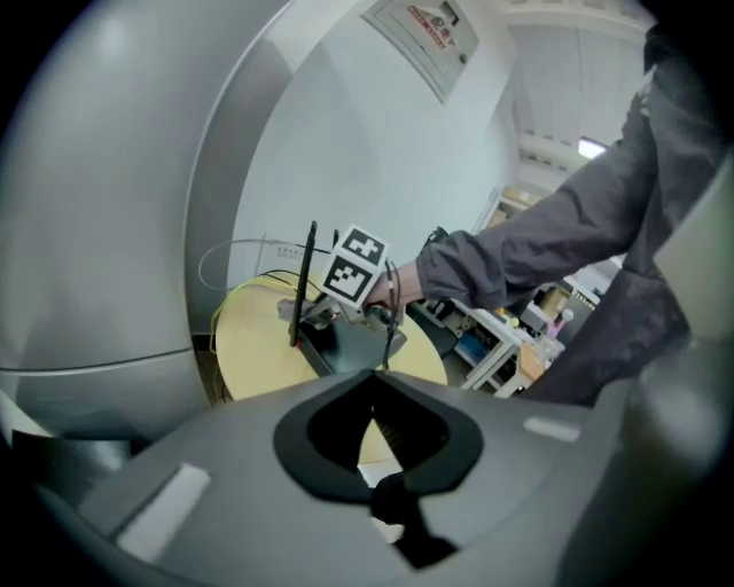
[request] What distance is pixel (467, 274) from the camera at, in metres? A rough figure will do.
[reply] 0.21
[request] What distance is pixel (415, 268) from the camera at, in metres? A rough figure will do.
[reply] 0.24
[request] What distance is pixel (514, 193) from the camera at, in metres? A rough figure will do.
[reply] 1.35
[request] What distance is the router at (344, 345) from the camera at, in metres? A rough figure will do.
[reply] 0.32
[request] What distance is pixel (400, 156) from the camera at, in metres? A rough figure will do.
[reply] 0.56
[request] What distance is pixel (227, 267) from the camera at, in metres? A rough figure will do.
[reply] 0.45
